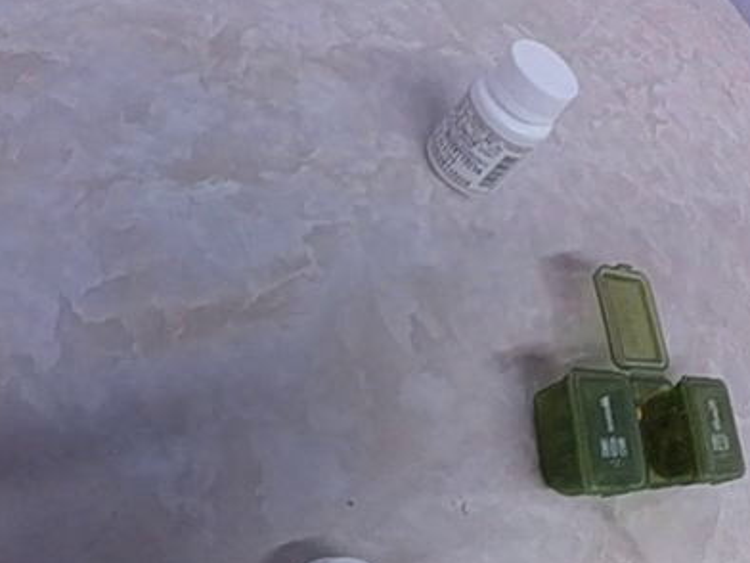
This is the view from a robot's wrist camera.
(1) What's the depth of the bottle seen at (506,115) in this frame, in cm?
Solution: 22.4 centimetres
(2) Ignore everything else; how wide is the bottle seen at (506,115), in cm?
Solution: 3.1 centimetres
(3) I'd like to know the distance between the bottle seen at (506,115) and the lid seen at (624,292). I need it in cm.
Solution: 7.9 centimetres
